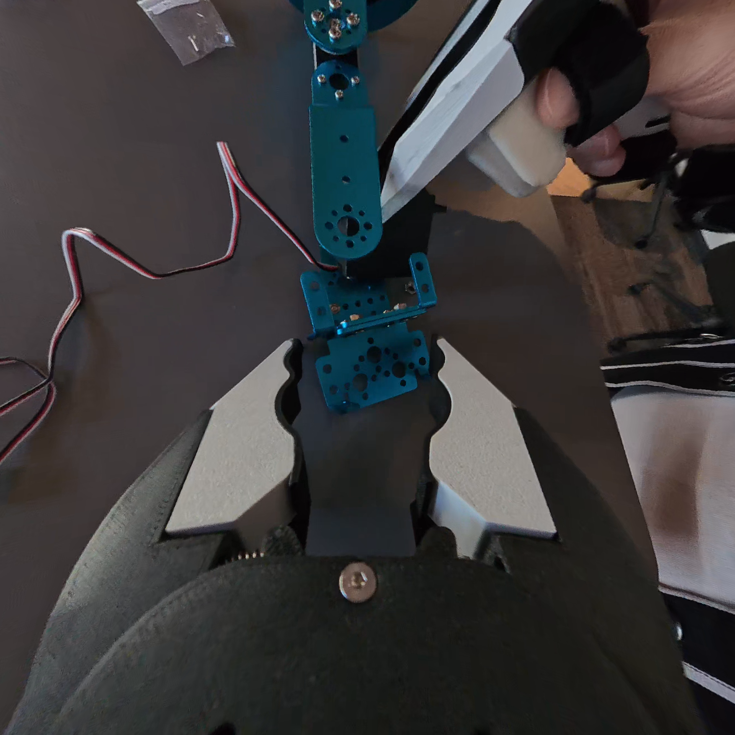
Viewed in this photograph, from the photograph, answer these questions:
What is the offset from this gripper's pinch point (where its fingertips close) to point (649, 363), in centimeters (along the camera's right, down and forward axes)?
(22.0, 1.1, 8.6)

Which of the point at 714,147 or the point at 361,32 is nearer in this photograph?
the point at 361,32

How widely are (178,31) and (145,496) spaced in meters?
0.284

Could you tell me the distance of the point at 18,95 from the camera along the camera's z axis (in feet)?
0.556

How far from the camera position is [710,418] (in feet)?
0.603

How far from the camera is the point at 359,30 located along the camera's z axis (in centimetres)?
12.5

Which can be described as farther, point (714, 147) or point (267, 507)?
point (714, 147)

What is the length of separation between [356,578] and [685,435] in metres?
0.240

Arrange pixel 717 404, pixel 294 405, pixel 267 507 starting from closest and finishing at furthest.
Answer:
pixel 267 507 → pixel 294 405 → pixel 717 404

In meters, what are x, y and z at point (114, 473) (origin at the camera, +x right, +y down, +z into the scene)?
(-0.105, 0.044, 0.128)

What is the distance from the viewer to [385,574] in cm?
5.1

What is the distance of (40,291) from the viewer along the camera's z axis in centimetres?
14.3

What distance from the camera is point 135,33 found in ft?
0.641

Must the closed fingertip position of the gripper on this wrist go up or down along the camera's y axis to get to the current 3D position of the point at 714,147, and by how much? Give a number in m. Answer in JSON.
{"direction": "up", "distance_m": 0.097}

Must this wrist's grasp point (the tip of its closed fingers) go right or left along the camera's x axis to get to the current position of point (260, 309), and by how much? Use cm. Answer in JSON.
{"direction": "left", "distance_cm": 5.4}

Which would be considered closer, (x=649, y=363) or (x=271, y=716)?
(x=271, y=716)

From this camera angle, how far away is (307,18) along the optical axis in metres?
0.123

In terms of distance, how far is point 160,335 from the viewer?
14.6 centimetres

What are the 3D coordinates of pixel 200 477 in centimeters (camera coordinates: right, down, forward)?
(-3.9, 2.6, 7.2)

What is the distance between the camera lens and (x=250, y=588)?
49 millimetres

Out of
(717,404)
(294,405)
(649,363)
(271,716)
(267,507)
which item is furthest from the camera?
(649,363)

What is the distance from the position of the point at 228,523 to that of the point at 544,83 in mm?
167

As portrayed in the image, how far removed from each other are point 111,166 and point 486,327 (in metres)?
0.224

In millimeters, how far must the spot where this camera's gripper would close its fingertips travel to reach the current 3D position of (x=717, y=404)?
218

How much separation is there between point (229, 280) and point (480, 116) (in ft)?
0.424

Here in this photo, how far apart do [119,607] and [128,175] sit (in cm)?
20.5

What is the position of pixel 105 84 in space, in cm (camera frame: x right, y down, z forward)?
(-15.4, -16.6, 18.1)
